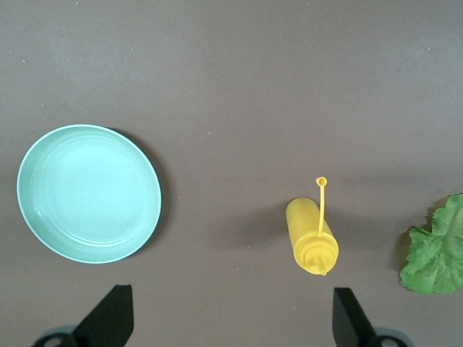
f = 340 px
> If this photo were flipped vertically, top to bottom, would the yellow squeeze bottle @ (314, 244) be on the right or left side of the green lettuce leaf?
Left.
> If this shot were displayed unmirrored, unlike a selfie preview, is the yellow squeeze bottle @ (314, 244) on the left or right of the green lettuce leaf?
Left.
